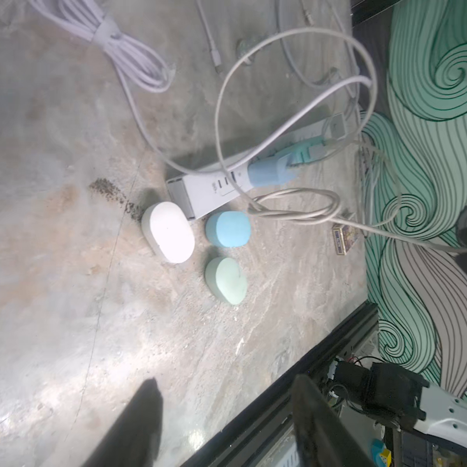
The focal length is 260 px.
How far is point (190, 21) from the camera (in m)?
0.301
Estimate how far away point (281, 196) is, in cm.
42.2
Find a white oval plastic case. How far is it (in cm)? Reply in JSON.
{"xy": [168, 232], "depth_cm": 25.1}
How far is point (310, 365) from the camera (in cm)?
48.0
